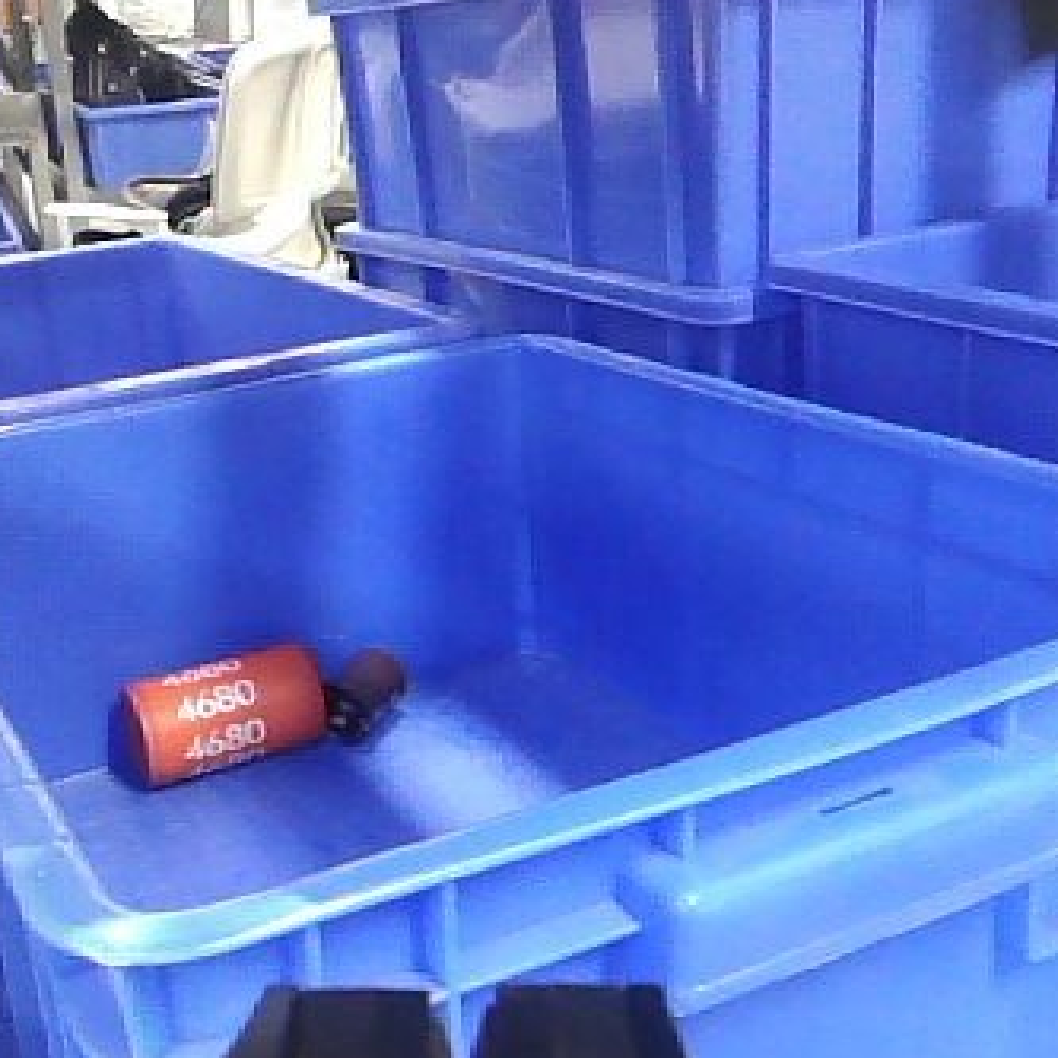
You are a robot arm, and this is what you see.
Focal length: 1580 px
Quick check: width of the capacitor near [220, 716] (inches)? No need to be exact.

roughly 2 in

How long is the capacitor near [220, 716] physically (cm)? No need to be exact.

roughly 13 cm

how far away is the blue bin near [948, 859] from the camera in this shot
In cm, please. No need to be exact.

roughly 33 cm

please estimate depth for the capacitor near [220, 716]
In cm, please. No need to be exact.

roughly 65 cm

